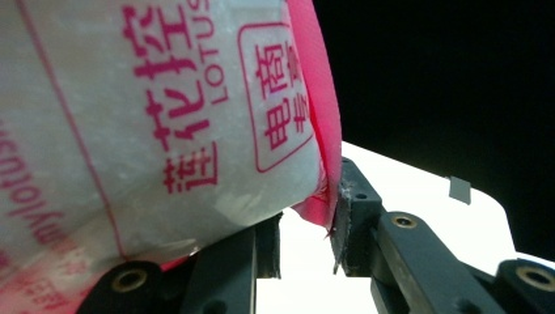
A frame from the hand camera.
### Estimate depth: the pink bag @ <164, 111>.
Options: 31 millimeters | 50 millimeters
50 millimeters

### Report the depth value at the point at <274, 181>.
Options: 146 millimeters | 68 millimeters
68 millimeters

### Judge whether the point at <134, 280> lies more than 100 millimeters away from the camera.
Options: Yes | No
No

### I need to know which of the point at <96, 190> and the point at <389, 270> is farther from the camera.
Options: the point at <389, 270> | the point at <96, 190>
the point at <389, 270>

### What distance separates the point at <18, 32> from the camera?
Options: 121 millimeters | 40 millimeters | 84 millimeters | 58 millimeters
40 millimeters

### What's the distance to the point at <50, 161> from the camera position?
Options: 76 millimeters | 45 millimeters
45 millimeters

